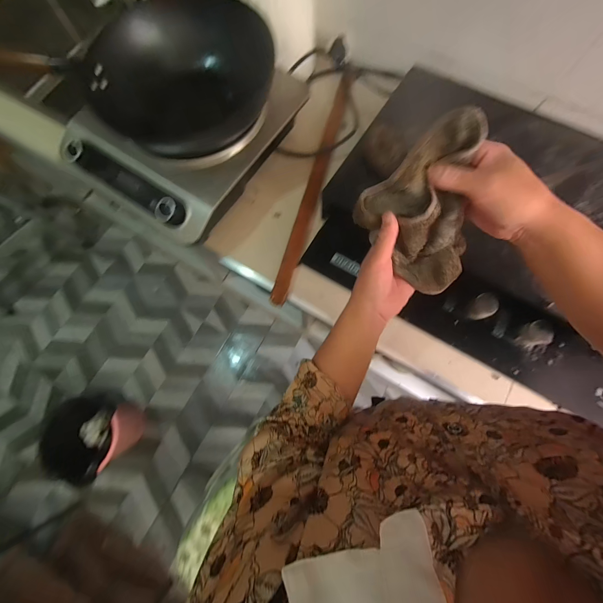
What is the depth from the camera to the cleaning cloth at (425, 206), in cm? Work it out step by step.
Opposite edges: (461, 106), (426, 294)
Actual size across the line of sight ~ 19.8 cm
Apparent size = sqrt((461 - 426)**2 + (294 - 106)**2) = 191 px
Focal length ~ 270 px
Distance = focal length * actual size / apparent size = 270 * 19.8 / 191 = 28.0 cm
